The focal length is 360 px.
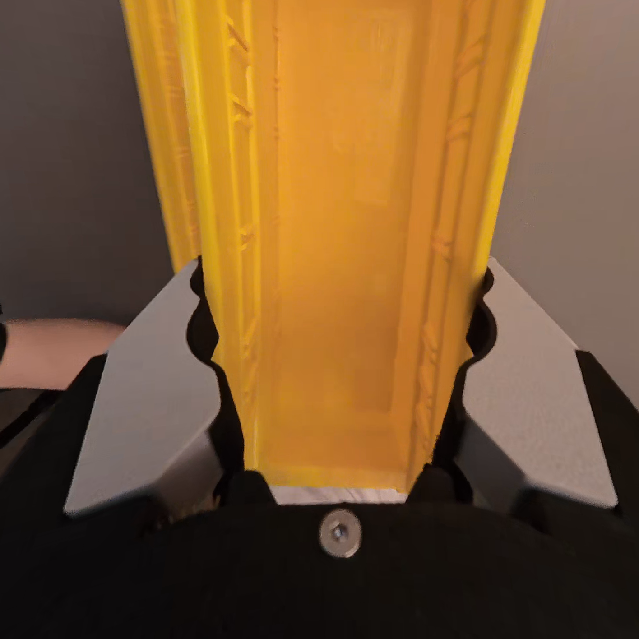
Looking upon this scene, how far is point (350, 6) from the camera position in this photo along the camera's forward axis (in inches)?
6.32

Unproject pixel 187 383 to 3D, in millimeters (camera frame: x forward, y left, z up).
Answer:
(82, 28, -13)

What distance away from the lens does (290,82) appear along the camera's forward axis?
0.174m

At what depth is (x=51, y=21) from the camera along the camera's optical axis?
0.351m

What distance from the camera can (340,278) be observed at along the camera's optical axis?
220mm

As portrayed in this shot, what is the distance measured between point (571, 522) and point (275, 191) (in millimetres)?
180

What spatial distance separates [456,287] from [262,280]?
0.095 meters

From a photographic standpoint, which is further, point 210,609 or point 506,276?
point 506,276

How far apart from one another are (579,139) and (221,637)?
1.529ft

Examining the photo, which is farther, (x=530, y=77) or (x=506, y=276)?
(x=530, y=77)

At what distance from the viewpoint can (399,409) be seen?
0.227 metres

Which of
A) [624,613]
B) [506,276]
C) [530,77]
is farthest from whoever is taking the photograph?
[530,77]

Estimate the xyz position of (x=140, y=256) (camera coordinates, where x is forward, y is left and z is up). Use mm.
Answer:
(481, 229, 86)

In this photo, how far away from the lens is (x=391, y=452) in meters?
0.228

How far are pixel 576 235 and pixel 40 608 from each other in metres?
0.495

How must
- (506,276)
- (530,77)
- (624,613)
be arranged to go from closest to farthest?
(624,613), (506,276), (530,77)

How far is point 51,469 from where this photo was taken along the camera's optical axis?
0.226 ft

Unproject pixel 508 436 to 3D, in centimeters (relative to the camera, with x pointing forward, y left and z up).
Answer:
(6.7, -3.5, -2.1)

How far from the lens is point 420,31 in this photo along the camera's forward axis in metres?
0.161

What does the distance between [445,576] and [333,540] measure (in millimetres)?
15

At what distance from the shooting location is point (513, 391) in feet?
0.246
